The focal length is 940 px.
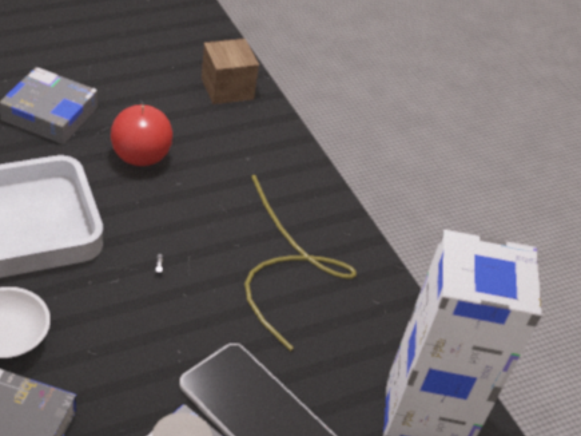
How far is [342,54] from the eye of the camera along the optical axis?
2315 mm

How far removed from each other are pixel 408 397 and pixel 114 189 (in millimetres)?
400

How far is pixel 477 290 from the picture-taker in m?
0.691

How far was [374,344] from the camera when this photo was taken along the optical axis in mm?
899

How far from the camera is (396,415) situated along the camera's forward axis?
0.792m

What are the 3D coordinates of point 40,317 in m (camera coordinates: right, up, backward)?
(-0.229, -0.091, -0.849)

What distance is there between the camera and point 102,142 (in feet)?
3.423

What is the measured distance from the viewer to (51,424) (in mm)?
758

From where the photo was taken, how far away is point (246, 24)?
234.9cm

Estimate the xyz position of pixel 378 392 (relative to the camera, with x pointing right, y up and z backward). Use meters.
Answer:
(0.080, -0.158, -0.861)

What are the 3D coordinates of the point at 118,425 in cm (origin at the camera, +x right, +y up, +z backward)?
(-14.7, -17.8, -79.6)

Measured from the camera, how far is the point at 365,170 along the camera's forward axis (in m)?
2.029

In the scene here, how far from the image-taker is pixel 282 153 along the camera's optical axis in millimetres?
1073
